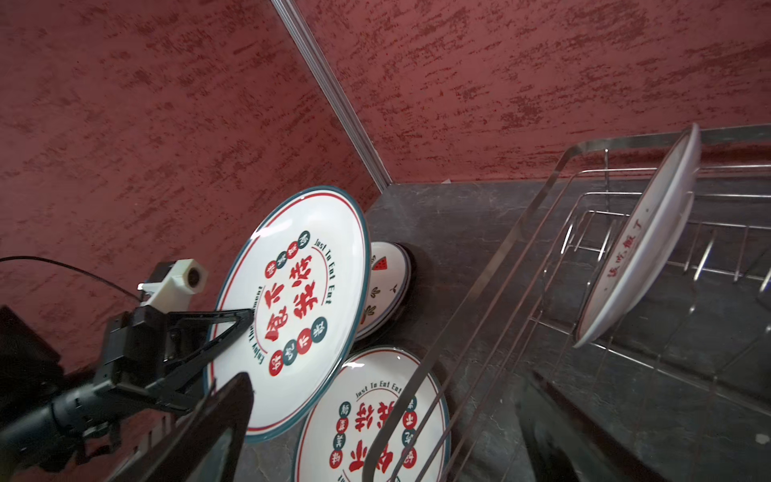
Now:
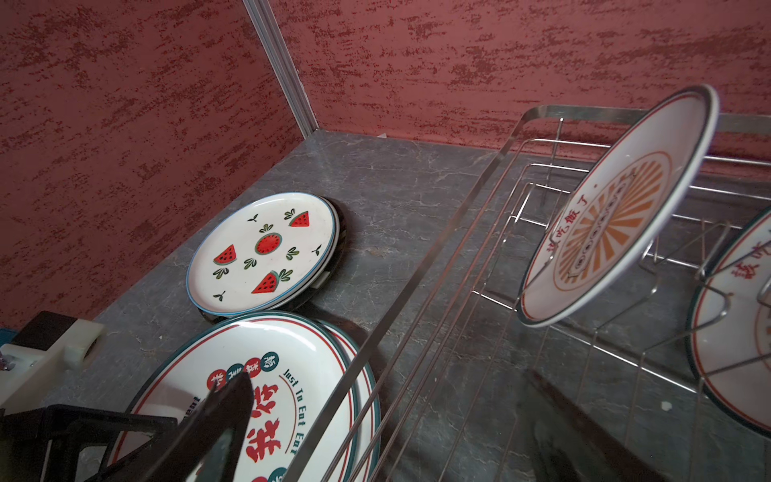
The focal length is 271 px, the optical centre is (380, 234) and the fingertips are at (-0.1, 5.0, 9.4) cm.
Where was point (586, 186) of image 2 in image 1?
[639, 211]
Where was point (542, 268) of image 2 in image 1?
[602, 293]
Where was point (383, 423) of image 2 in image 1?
[450, 426]
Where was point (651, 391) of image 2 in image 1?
[743, 422]
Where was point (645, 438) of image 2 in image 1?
[732, 469]
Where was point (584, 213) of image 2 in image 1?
[639, 237]
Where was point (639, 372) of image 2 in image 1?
[723, 401]
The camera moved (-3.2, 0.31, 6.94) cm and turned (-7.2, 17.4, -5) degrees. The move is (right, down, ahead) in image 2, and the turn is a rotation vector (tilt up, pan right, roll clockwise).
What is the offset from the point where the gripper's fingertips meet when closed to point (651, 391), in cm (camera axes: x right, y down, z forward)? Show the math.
Same point in image 1: (743, 422)
Lens distortion: small
With the camera's turn undone = (743, 422) rotated by (7.2, -17.4, 5) degrees = (552, 355)
Disparity in x = 552 - 651 = -99 px
Pixels from centre = 552 - 380 = 172 px
Depth = (focal length · move right - pixels from centre · move ahead) / disparity = (271 · (-3.2) - 172 · 6.94) / (-99) = (-867.2 - 1193.68) / (-99) = -2060.88 / (-99) = 20.8 cm
Right of the camera ≈ 20.9 cm
Down from the camera ≈ 11.3 cm
Offset = (right, down, depth) - fingertips = (20.9, 11.3, 20.8) - (-0.1, 5.0, 9.4) = (21.0, 6.3, 11.4) cm
If I closed now, would that point be between the fingertips? no
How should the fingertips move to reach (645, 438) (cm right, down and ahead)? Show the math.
Same point in image 1: (732, 469)
Lens distortion: small
With the camera's turn undone = (732, 469) rotated by (7.2, -17.4, 5) degrees = (541, 386)
Disparity in x = 541 - 645 = -104 px
Pixels from centre = 541 - 380 = 161 px
Depth = (focal length · move right - pixels from centre · move ahead) / disparity = (271 · (-3.2) - 161 · 6.94) / (-104) = (-867.2 - 1117.34) / (-104) = -1984.54 / (-104) = 19.1 cm
Right of the camera ≈ 18.7 cm
Down from the camera ≈ 13.5 cm
Offset = (right, down, depth) - fingertips = (18.7, 13.5, 19.1) - (-0.1, 5.0, 9.4) = (18.8, 8.5, 9.7) cm
If I closed now, would that point be between the fingertips? no
